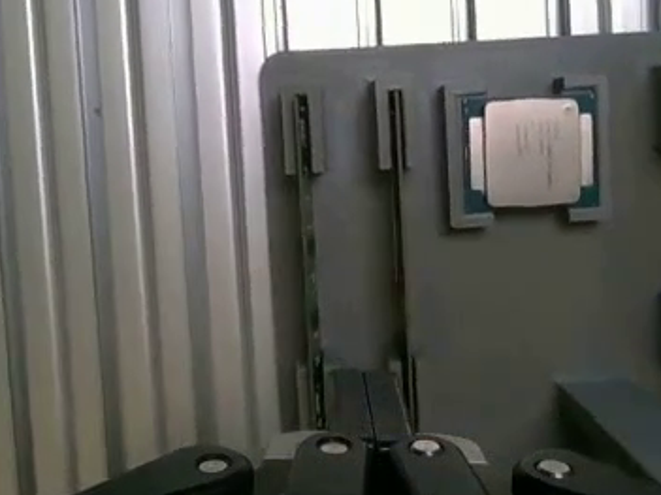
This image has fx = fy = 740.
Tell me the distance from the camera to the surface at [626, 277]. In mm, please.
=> 317
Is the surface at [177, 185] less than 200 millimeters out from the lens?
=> nope
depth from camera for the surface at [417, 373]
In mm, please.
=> 310
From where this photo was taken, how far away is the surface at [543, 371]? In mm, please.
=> 321
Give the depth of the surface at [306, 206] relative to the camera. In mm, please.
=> 299
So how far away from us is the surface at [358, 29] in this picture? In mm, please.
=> 309
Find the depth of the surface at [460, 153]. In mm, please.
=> 299
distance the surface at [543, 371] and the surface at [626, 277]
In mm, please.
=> 53
